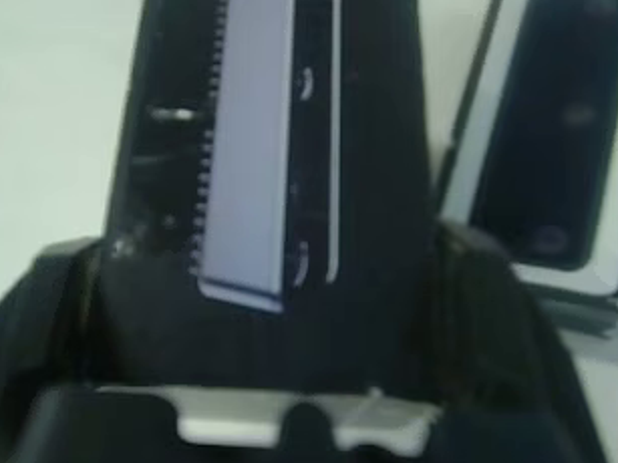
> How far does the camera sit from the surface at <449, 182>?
15.7 centimeters
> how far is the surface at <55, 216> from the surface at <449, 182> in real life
13.7 centimeters
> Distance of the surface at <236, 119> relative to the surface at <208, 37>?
2.0 centimeters
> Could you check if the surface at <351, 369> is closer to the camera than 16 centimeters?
Yes
